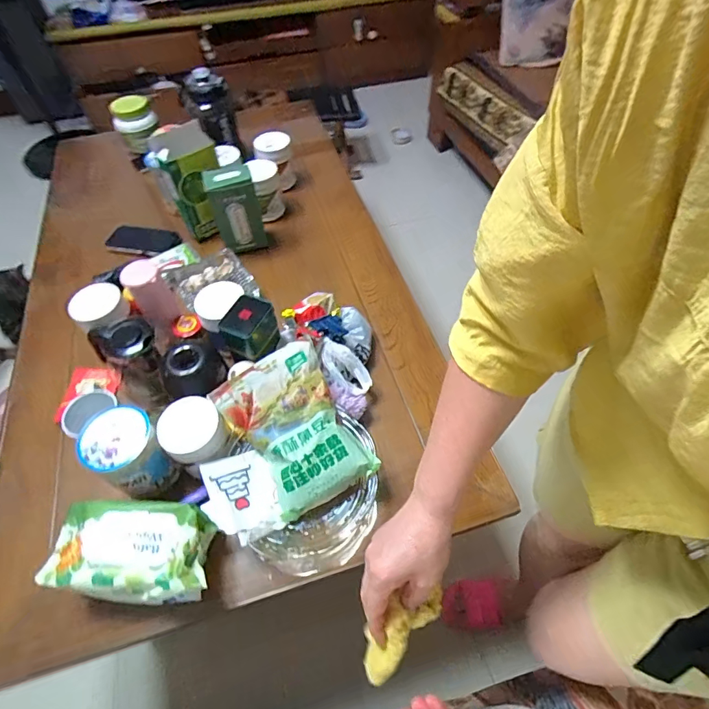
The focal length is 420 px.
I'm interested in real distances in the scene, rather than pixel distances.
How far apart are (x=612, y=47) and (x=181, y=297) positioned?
0.849m

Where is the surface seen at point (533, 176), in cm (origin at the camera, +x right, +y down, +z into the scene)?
(10.4, -10.3, 24.5)

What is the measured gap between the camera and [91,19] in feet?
6.470

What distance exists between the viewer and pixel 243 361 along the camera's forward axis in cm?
70.6

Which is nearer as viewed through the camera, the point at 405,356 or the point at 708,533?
the point at 708,533

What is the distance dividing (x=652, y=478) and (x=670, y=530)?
0.040 metres

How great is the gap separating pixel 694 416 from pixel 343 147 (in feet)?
7.408

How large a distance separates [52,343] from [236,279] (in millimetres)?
439

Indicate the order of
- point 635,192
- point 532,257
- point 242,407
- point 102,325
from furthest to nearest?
point 102,325, point 242,407, point 532,257, point 635,192

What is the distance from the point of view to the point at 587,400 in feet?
1.273

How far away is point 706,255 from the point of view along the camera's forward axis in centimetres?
18.6

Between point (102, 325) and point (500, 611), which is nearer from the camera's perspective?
point (102, 325)

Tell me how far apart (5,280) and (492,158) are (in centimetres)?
179.2

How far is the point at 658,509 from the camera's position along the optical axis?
33.9 cm

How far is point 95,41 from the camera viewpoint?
2004 mm

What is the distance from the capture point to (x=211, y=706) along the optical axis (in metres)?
0.946

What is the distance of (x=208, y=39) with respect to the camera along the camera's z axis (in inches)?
89.44

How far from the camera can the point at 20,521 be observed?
0.712 m

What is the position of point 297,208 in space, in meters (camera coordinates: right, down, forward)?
(-0.154, -0.394, 1.133)

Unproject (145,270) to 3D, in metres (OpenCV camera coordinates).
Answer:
(-0.358, -0.144, 0.721)

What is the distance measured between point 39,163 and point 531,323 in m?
2.499

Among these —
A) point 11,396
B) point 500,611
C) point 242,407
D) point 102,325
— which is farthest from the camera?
point 500,611

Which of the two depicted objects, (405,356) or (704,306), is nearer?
(704,306)
